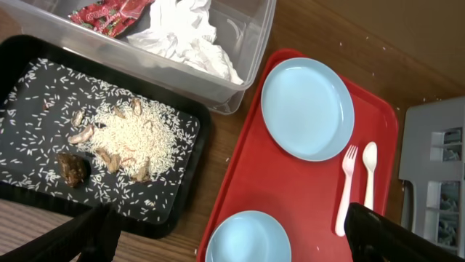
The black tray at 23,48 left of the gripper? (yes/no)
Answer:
Yes.
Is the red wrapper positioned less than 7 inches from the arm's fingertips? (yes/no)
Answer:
No.
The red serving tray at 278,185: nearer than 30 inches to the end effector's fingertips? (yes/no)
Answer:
Yes.
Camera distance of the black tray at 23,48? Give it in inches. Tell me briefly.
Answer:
I'd say 11.9 inches.
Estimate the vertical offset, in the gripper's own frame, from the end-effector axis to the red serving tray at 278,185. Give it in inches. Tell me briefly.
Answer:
Move 6.9 inches down.
